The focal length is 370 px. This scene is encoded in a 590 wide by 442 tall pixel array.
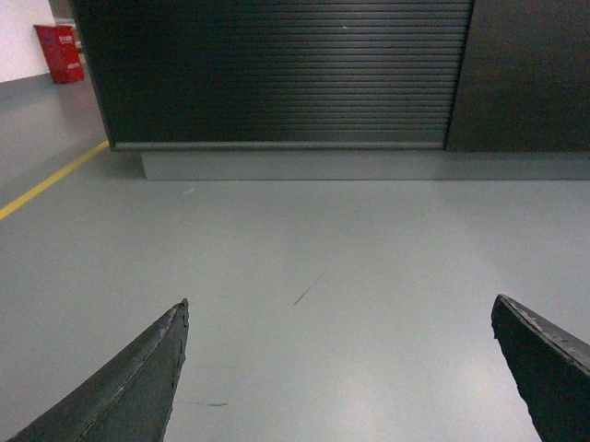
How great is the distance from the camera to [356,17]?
4.111 feet

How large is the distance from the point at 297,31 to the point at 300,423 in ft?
3.94

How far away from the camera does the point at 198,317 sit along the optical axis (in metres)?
0.93

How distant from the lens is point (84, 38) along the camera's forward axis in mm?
1300

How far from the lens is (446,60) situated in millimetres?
1309

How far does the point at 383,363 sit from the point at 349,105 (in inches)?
37.90

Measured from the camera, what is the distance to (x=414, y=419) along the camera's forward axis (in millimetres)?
696

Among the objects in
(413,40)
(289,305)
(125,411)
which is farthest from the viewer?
(413,40)

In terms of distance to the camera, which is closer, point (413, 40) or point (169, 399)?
point (169, 399)

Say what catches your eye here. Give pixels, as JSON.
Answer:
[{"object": "darker plain panel", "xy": [530, 75]}]

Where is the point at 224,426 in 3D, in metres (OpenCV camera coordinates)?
(-0.147, 0.372, 0.684)

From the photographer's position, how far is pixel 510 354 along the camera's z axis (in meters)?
0.09

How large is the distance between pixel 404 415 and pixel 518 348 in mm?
716

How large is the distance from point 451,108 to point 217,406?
4.157ft

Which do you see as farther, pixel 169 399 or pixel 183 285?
pixel 183 285

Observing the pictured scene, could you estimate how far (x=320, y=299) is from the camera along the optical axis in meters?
0.98

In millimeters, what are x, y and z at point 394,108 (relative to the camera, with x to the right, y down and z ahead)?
(342, -451, 1398)

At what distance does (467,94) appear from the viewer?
1.35m
